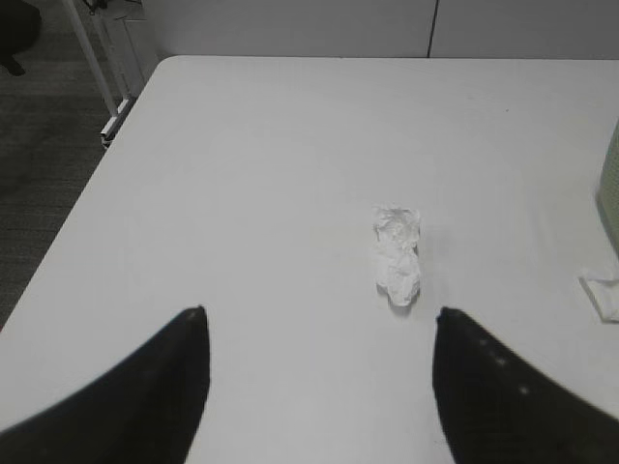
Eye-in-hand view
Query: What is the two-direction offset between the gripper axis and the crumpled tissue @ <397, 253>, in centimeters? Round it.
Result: It's 7 cm right and 10 cm down.
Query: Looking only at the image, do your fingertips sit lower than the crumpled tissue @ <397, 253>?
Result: Yes.
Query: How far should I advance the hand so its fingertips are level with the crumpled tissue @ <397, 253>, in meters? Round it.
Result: Close to 0.27 m.
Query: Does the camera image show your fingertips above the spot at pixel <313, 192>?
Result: No.
